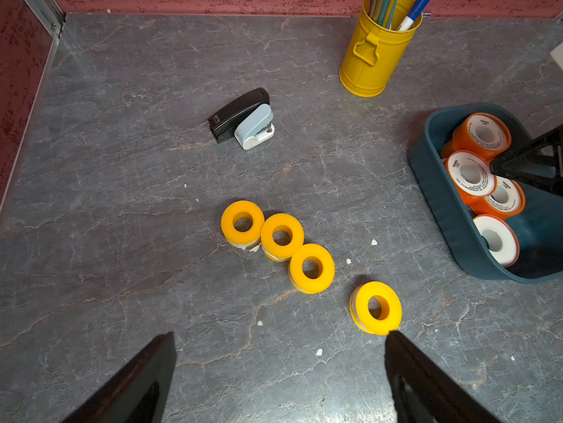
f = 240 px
**Horizontally speaking, is the yellow pen bucket at (378, 46) right of the tool tip?**
Yep.

**Quick one: lateral offset from the jaws to the yellow roll at (310, 285)?**
Something like 4.0 centimeters to the right.

**The yellow pen bucket at (378, 46): how far in front of the fingers, along the direction the hand points?**
35.9 centimeters ahead.

**Measured only along the gripper's pointing direction, how far away from the fingertips is the yellow roll at (310, 285)?**
Approximately 16.0 centimeters.

**Report the yellow pen bucket at (378, 46)'s offset above or below the gripper's aim line in the end effector's frame.**
Just 13.2 centimeters up.

